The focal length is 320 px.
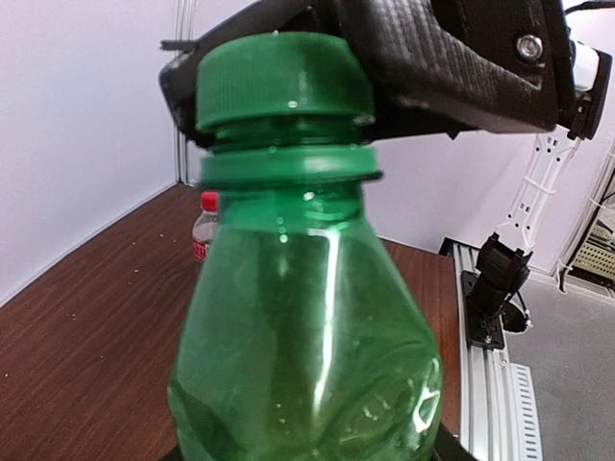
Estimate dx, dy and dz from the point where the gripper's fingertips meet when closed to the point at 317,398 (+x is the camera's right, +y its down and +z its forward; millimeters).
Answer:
(-1, -26, -43)

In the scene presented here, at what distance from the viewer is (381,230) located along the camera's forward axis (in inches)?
29.43

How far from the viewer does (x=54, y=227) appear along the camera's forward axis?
0.468m

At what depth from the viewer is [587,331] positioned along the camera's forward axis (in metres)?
0.490

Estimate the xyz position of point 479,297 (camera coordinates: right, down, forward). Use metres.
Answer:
(0.281, 0.098, 0.502)

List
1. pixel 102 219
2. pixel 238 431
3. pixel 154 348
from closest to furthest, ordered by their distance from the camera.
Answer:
1. pixel 238 431
2. pixel 154 348
3. pixel 102 219

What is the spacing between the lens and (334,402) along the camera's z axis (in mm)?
51

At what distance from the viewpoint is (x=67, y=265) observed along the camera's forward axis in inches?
18.43

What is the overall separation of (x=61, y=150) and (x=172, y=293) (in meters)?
0.343

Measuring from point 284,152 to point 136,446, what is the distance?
1.197ft

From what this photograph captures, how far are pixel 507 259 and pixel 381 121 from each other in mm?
424

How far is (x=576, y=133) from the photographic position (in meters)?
0.313

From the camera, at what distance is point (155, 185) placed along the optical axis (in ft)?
2.442

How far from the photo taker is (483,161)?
1.982ft

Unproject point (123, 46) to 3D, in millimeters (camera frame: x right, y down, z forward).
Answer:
(-392, -395, 496)

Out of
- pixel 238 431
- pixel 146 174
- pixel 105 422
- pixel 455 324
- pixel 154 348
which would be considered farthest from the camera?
pixel 146 174

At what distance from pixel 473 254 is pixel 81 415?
77.8 centimetres

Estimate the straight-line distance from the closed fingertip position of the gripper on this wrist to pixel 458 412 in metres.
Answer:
0.359

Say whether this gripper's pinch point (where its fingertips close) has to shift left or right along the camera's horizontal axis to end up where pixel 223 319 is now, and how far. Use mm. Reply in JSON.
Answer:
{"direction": "left", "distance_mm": 18}

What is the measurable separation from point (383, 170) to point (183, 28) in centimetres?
59.4

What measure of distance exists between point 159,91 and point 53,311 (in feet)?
1.762

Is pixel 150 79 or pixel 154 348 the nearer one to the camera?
pixel 154 348

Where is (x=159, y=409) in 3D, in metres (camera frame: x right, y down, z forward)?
(-0.179, 0.194, 0.306)

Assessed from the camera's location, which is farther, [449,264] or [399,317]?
[449,264]

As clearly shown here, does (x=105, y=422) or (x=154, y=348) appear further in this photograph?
(x=154, y=348)

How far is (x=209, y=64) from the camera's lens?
5.2cm

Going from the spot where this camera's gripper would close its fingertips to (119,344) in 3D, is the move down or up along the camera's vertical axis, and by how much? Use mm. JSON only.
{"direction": "down", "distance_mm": 88}
